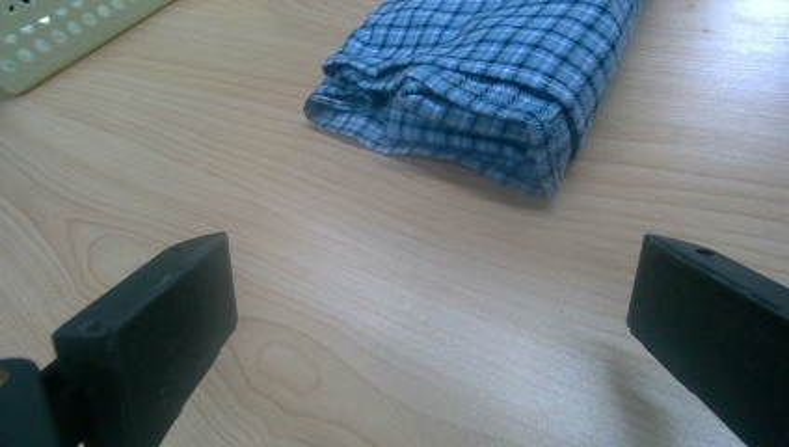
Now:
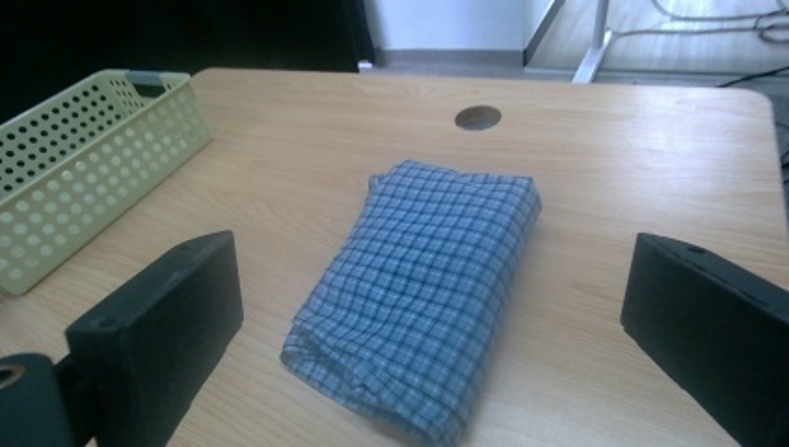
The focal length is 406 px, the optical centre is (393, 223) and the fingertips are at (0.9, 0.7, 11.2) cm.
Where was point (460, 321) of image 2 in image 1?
[573, 11]
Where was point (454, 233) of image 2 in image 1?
out of view
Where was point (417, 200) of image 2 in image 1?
out of view
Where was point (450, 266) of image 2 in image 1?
out of view
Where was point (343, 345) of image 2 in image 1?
[392, 62]
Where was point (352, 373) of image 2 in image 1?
[405, 79]
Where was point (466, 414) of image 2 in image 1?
[581, 122]
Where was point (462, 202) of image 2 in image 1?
out of view
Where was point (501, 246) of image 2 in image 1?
out of view
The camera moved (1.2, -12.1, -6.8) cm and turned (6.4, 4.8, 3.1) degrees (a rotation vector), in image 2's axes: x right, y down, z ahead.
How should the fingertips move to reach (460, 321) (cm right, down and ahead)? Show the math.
Match in image 1: (573, 11)
Lens distortion: small
Without the rotation = (573, 11) rotated by (-6.4, -4.8, -3.1) degrees = (516, 64)
Parallax in y = 64 − 321 = -257 px
Pixels from centre = 64 − 223 = -159 px
Depth = (focal length × move down − pixels from centre × move ahead) / parallax = (406 × (-12.1) − (-159) × (-6.8)) / (-257) = (-4912.6 − 1081.2) / (-257) = -5993.8 / (-257) = 23.3 cm
Right of the camera = (x − centre x) × depth / focal length = (460 − 393) × 23.3 / 406 = 3.8 cm
Down from the camera = (y − centre y) × depth / focal length = (321 − 223) × 23.3 / 406 = 5.6 cm
Offset = (right, down, depth) − fingertips = (3.8, 5.6, 23.3) − (0.9, 0.7, 11.2) = (2.9, 4.9, 12.1) cm
Between the fingers? no
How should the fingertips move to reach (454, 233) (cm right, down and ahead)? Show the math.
Match in image 1: out of view, so can't triangulate
Depth ≈ 27.0 cm
Right of the camera = (x − centre x) × depth / focal length = (454 − 393) × 27.0 / 406 = 4.1 cm
Down from the camera = (y − centre y) × depth / focal length = (233 − 223) × 27.0 / 406 = 0.7 cm
Offset = (right, down, depth) − fingertips = (4.1, 0.7, 27.0) − (0.9, 0.7, 11.2) = (3.2, 0.0, 15.8) cm
Between the fingers? no
